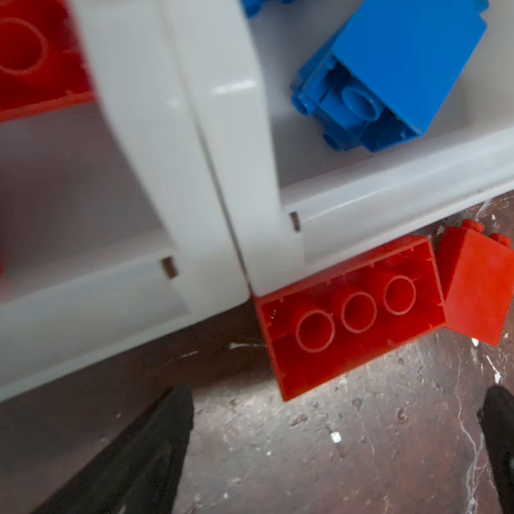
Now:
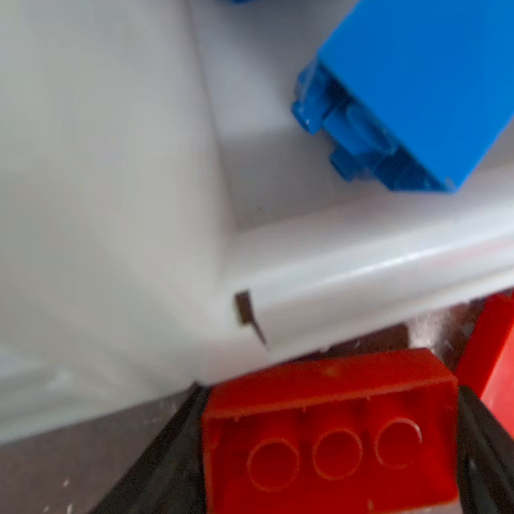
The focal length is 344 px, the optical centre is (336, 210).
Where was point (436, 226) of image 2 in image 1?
[410, 164]
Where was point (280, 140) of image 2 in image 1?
[283, 124]
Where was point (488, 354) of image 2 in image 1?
[450, 272]
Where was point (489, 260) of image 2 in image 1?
[446, 186]
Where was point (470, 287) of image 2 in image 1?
[434, 213]
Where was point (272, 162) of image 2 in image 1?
[277, 139]
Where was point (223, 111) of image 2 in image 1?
hidden
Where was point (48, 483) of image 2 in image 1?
[110, 422]
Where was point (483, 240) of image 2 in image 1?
[441, 170]
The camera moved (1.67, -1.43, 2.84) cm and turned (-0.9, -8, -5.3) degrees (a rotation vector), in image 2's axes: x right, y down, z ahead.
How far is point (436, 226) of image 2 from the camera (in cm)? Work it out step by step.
Match in image 1: (410, 164)
Lens distortion: small
Without the rotation = (410, 164) rotated by (0.9, 8, 5.3) degrees = (467, 166)
Shift in y = 166 - 226 = -60 px
Pixels from centre = 166 - 210 = -44 px
Depth = (focal length * move down - pixels from centre * move ahead) / shift = (344 * (-1.43) - (-44) * 2.84) / (-60) = (-491.92 - (-124.96)) / (-60) = -366.96 / (-60) = 6.1 cm
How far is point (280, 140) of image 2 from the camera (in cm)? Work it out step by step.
Match in image 1: (283, 124)
Lens distortion: small, but non-square pixels can throw off triangulation
Depth ≈ 9.8 cm
